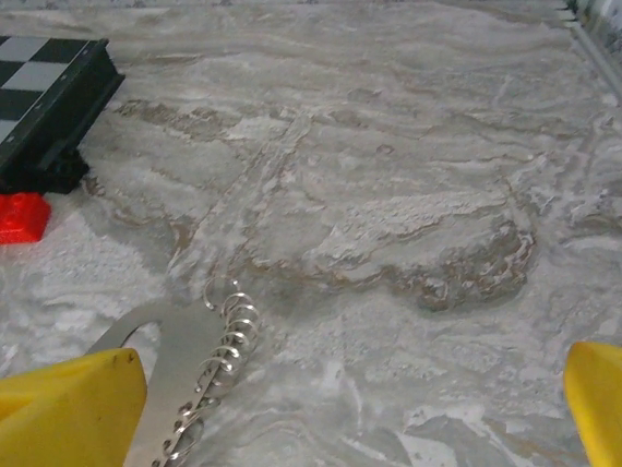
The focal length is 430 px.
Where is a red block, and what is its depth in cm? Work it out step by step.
Position in the image: (25, 213)
Edge pixels: (25, 193), (25, 242)
Size in pixels = 242 - 193 = 49 px
Physical size ≈ 3.6 cm
Distance = focal length × physical size / size in pixels = 430 × 3.6 / 49 = 31.6 cm
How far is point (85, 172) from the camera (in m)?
0.350
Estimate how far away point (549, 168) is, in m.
0.356
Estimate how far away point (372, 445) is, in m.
0.228
